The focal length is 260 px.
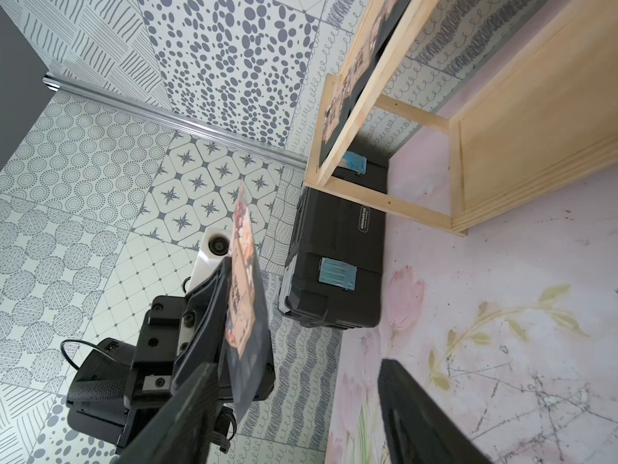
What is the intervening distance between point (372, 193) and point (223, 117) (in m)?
0.547

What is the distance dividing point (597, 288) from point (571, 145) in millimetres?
115

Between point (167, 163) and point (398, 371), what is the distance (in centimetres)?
78.9

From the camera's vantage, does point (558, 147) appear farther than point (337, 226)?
No

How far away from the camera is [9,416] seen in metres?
0.500

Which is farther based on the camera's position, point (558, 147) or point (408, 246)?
point (408, 246)

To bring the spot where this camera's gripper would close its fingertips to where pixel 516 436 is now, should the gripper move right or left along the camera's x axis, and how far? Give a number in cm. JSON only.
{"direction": "right", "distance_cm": 19.0}

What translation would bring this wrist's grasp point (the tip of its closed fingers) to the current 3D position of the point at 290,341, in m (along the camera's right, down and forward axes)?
(-0.046, 0.216, 0.584)

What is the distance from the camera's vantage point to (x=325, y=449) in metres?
0.642

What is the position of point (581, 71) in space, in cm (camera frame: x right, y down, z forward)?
(24.9, -13.7, 24.9)

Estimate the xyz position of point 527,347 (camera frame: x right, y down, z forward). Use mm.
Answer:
(203, 100, 256)

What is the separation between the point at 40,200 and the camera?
0.600 m

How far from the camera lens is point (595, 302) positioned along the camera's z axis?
0.217 meters

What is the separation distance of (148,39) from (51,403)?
0.747 m

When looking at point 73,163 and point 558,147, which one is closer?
point 558,147

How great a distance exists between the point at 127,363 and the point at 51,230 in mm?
601

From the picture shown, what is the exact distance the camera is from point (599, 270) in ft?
0.720

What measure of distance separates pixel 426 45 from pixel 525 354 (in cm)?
43.8

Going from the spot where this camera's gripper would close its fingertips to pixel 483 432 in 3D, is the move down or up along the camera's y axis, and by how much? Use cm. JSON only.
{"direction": "down", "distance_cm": 13.8}

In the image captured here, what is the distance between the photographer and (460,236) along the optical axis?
37.0 centimetres

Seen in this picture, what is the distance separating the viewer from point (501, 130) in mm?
320

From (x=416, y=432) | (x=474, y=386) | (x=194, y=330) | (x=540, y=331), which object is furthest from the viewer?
(x=474, y=386)

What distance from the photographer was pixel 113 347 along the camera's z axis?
23.1 cm

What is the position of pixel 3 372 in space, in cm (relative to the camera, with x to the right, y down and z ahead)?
(-63.9, 27.3, 51.1)

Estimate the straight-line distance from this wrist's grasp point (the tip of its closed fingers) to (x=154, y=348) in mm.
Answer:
145

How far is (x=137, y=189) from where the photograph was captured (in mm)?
670

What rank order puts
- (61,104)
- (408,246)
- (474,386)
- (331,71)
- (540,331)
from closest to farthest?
(540,331) < (474,386) < (408,246) < (331,71) < (61,104)
